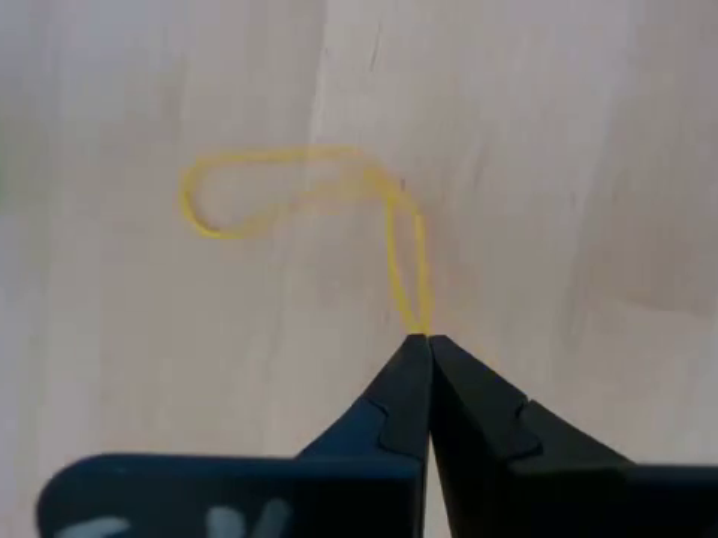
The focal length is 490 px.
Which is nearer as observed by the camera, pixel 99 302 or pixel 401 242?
pixel 401 242

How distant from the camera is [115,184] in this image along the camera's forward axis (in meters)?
0.17

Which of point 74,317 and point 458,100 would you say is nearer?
point 458,100

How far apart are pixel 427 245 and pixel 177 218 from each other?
8.8cm

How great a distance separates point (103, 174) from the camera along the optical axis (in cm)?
17.5

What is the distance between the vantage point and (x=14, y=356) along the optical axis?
0.628 ft

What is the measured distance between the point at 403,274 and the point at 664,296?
0.08 meters

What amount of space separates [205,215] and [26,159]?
7.2 centimetres

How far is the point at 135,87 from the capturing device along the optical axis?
0.17m

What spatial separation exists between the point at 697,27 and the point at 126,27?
18.0 centimetres

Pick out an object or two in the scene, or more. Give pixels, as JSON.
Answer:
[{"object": "yellow rubber band", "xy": [311, 195]}]

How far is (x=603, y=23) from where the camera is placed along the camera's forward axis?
14.3 centimetres

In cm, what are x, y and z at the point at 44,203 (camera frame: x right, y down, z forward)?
(-11.6, -2.4, 18.0)

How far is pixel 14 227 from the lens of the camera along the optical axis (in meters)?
0.18

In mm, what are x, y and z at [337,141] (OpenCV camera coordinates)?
(-7, -42, 160)

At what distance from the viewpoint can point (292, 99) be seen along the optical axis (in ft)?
0.53

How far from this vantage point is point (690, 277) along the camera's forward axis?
0.488 feet

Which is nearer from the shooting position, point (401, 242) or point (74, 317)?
point (401, 242)
